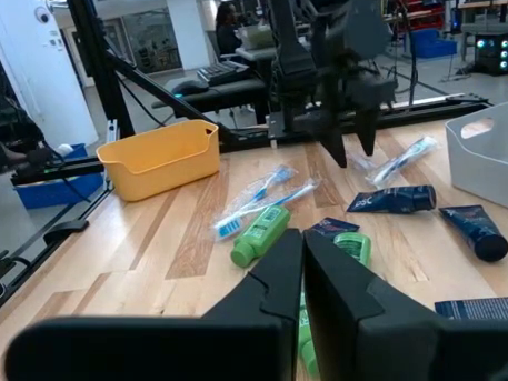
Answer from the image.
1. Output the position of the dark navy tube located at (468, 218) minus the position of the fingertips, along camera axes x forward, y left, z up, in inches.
(10.2, -7.8, -0.7)
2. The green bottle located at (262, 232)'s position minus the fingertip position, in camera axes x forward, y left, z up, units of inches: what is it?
(11.6, 0.6, -1.5)
